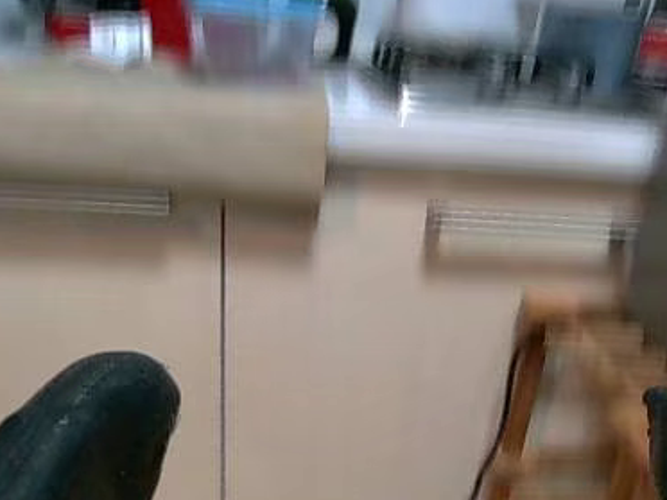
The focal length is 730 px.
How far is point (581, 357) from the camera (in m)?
0.665
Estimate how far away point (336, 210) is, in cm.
65.6
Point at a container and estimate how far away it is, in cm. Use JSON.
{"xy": [275, 29], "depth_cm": 66.2}
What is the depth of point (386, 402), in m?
0.752
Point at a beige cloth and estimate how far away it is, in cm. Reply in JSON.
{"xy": [49, 122], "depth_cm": 59.2}
